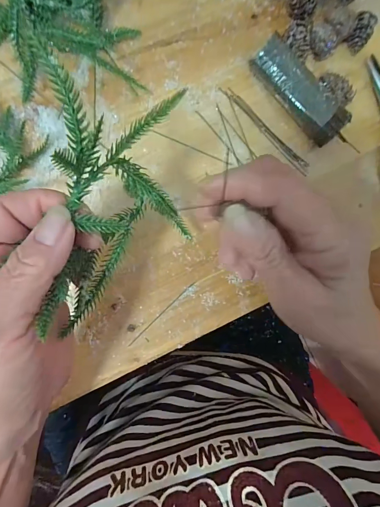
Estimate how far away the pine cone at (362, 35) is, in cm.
29.5
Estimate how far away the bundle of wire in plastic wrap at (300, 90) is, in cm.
28.6
